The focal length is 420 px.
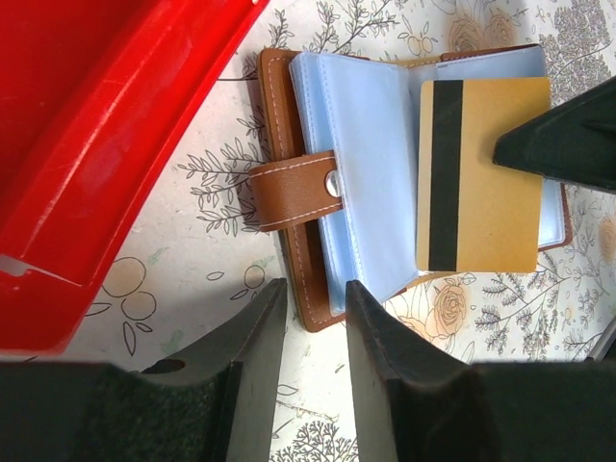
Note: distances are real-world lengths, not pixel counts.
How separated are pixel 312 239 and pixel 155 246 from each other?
2.14 inches

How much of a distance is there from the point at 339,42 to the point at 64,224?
5.36 inches

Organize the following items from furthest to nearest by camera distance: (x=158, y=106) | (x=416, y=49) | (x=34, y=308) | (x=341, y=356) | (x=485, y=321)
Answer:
(x=485, y=321)
(x=416, y=49)
(x=341, y=356)
(x=158, y=106)
(x=34, y=308)

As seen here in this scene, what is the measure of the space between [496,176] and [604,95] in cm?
5.0

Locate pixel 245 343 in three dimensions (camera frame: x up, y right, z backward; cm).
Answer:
(-2.4, -1.3, -8.7)

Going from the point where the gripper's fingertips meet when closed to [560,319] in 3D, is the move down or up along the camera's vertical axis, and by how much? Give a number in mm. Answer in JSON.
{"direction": "down", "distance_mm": 41}

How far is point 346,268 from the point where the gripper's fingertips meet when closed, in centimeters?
1.3

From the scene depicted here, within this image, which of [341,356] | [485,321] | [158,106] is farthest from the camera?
[485,321]

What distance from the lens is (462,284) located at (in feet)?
0.709

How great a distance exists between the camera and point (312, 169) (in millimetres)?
140

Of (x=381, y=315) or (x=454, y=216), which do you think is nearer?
(x=381, y=315)

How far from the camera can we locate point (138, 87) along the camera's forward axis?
0.087 meters

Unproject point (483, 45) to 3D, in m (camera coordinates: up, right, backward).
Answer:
(0.108, 0.103, -0.238)

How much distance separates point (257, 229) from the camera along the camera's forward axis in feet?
0.487

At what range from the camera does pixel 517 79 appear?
17.4 cm

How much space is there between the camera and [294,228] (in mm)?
150

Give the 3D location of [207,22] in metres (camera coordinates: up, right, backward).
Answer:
(0.050, -0.024, -0.100)

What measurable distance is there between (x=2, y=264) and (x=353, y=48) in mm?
155

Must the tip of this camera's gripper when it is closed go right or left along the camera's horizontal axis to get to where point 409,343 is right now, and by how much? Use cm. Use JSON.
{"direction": "right", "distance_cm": 1.8}

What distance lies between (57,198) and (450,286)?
0.183 meters

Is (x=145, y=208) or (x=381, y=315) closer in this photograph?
(x=381, y=315)

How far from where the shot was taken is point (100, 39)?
0.120 m

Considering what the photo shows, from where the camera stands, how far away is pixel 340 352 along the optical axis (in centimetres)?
16.8

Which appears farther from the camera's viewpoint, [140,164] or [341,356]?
[341,356]

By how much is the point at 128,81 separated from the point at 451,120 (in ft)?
0.452

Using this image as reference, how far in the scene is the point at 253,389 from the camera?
0.078 metres

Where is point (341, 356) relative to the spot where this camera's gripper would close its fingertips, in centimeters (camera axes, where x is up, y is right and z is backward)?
(-3.1, 1.0, -1.9)
